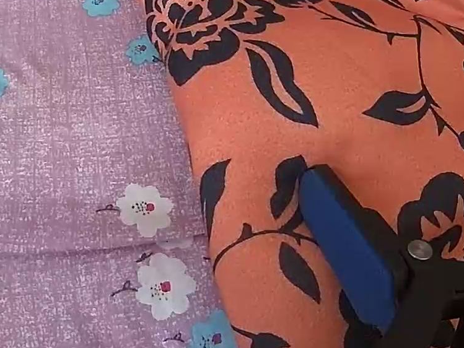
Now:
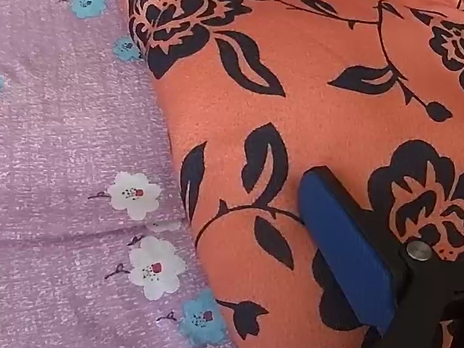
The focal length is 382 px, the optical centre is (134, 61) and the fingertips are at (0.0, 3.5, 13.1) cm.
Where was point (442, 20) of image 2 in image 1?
out of view
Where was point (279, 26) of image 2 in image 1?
[314, 41]
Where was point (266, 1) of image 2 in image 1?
[299, 9]
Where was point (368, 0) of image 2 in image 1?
[403, 13]
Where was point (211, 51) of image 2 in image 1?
[240, 62]
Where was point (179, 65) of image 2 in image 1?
[203, 74]
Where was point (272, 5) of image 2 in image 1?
[306, 13]
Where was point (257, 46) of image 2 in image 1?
[291, 63]
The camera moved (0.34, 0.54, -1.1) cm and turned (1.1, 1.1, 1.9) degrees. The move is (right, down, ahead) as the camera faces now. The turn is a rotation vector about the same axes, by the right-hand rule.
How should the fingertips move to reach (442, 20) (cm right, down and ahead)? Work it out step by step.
In image 1: out of view, so can't triangulate
Depth by eye ≈ 15.1 cm
Right of the camera ≈ 16.1 cm
Down from the camera ≈ -2.1 cm
From the fingertips = (right, down, depth) - fingertips = (16.1, -2.1, 15.1) - (0.0, 3.5, 13.1) = (16.1, -5.6, 2.0) cm
If I closed now, would that point be between the fingertips? no
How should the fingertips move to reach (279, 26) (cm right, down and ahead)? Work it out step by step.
In image 1: (314, 41)
Lens distortion: too large to triangulate
Depth by eye ≈ 14.5 cm
Right of the camera ≈ 5.8 cm
Down from the camera ≈ -1.4 cm
From the fingertips = (right, down, depth) - fingertips = (5.8, -1.4, 14.5) - (0.0, 3.5, 13.1) = (5.8, -4.9, 1.4) cm
If I closed now, would that point be between the fingertips? no
